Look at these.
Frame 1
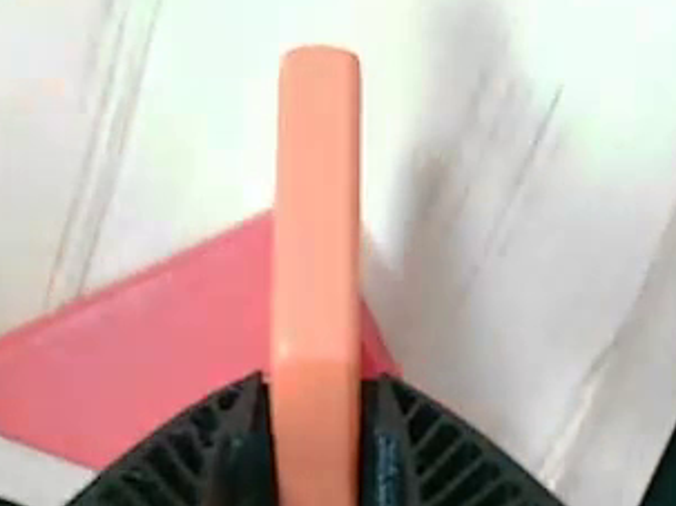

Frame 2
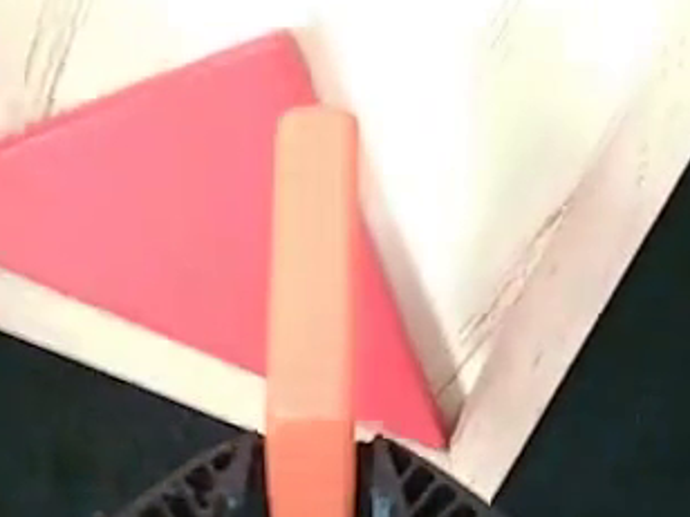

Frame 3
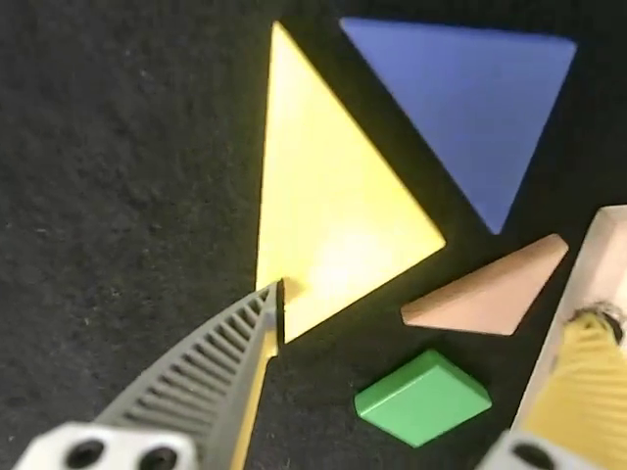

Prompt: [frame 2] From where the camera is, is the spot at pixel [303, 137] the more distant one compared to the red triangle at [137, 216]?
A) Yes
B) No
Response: B)

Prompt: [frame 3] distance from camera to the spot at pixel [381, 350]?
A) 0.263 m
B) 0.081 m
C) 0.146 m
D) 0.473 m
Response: C)

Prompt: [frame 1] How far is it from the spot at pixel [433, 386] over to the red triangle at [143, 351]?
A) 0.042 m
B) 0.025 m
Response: A)

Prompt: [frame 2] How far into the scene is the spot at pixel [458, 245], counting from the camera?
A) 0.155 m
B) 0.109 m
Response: A)

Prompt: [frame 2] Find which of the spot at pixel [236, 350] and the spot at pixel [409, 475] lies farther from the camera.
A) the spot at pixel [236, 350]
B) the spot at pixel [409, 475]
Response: A)

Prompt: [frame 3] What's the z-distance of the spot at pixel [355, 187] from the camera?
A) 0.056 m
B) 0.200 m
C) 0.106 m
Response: C)

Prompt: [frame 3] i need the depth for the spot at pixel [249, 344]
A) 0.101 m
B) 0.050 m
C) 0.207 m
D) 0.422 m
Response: A)

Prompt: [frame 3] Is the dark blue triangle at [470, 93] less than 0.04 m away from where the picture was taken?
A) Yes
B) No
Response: B)

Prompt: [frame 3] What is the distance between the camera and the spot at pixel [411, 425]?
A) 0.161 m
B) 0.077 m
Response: A)

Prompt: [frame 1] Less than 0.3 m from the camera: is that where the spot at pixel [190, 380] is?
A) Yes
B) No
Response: A)

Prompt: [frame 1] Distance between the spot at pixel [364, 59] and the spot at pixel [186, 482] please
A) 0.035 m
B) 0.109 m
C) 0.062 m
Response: C)

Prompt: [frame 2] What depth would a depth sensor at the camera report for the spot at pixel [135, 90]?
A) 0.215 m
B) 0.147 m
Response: B)

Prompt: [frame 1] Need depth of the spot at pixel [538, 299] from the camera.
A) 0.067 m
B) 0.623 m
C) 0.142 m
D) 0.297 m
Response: C)

